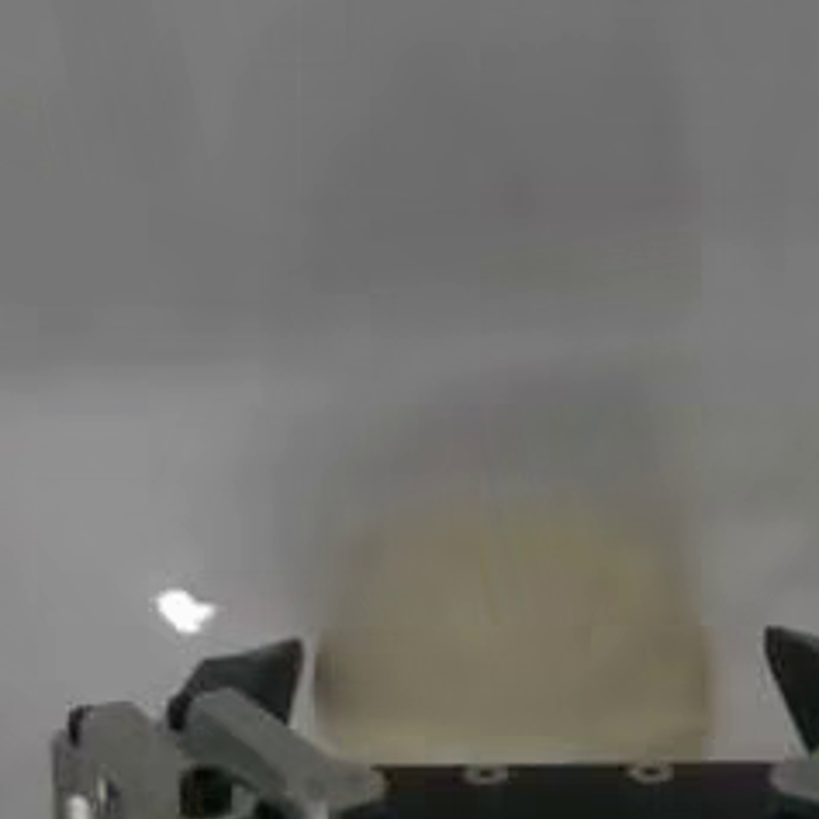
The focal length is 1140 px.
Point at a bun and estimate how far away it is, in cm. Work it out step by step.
Pixel: (513, 627)
Endpoints: (321, 635), (704, 627)
Apparent span = √((704 - 321)² + (635 - 627)²) = 383 px
True span ≈ 8.1 cm
Depth = focal length × true span / apparent span = 1140 × 8.1 / 383 = 24.1 cm
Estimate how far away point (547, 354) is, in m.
0.234
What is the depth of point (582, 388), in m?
0.235
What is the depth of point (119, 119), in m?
0.216
